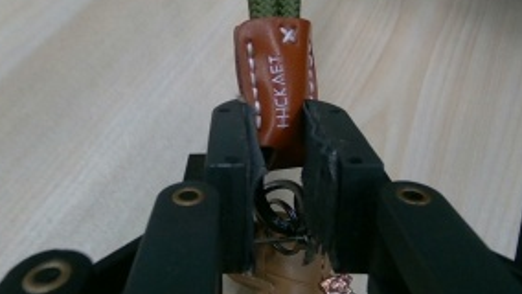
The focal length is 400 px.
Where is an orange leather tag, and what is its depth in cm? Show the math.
Position in the image: (272, 39)
Edges: (270, 19), (286, 165)
Apparent span = sqrt((286 - 270)^2 + (165 - 19)^2) = 147 px
Physical span: about 3.4 cm
Depth = focal length * physical span / apparent span = 400 * 3.4 / 147 = 9.3 cm
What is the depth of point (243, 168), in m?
0.073
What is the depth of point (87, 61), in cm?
15.3
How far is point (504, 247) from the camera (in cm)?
14.1
